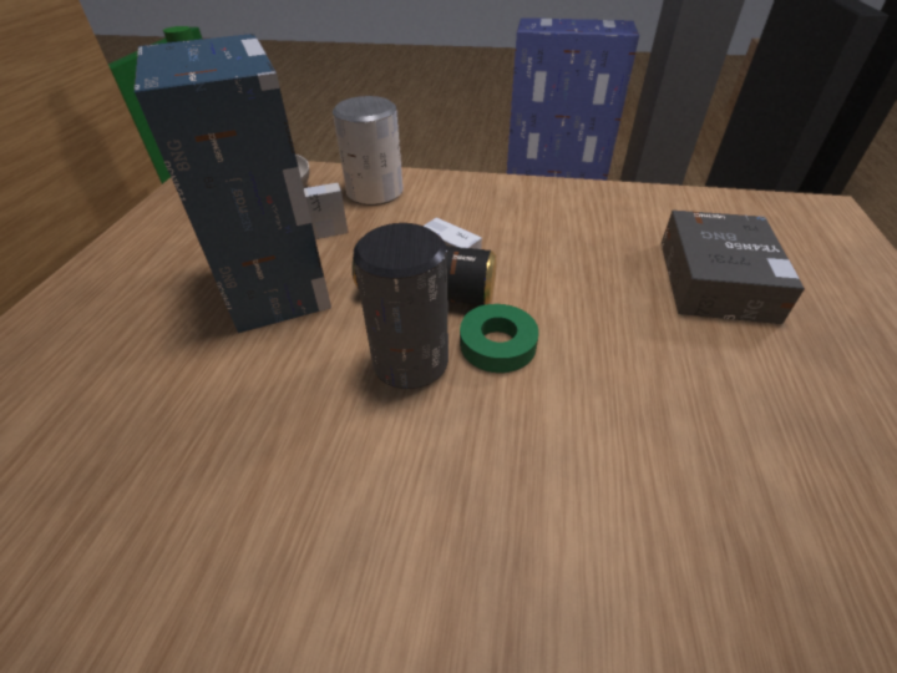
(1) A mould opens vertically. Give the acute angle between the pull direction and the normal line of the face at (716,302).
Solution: around 90°
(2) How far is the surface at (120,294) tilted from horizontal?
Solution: around 0°
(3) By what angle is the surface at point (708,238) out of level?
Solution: around 0°
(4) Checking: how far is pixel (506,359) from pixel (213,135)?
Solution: around 274 mm
